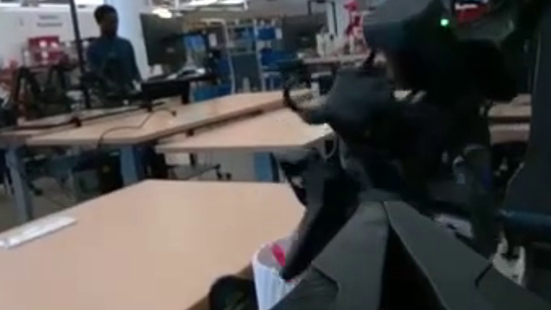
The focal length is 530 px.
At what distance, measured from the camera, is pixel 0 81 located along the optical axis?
145.99 inches

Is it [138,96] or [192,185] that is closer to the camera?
[192,185]

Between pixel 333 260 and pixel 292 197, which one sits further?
pixel 292 197

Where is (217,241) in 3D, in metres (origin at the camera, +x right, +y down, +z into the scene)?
(-0.107, 0.166, 1.052)

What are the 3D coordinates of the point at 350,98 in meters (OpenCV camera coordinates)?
(0.052, -0.039, 0.354)

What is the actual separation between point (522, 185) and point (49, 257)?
2.987ft

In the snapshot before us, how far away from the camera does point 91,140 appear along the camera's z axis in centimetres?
248.1

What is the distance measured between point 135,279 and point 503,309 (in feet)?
3.022

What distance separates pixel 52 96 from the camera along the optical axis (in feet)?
11.687

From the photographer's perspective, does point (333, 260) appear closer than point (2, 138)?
Yes

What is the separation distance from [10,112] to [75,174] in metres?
0.543

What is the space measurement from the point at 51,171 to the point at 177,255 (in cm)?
265.0

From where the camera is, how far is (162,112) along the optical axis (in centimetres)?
316.8

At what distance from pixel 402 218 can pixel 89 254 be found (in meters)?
1.079

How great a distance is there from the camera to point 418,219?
0.302ft

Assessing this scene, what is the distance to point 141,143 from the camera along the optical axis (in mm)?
2380

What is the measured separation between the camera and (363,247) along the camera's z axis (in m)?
0.080

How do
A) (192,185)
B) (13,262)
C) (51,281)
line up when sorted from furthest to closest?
(192,185) > (13,262) > (51,281)

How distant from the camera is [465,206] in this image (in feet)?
1.037

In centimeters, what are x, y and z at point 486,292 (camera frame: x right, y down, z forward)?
(2.7, 1.8, 6.4)

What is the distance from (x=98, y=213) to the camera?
1.366 meters

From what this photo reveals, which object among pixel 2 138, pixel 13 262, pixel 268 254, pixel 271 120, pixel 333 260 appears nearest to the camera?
pixel 333 260

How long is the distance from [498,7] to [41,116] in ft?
11.342
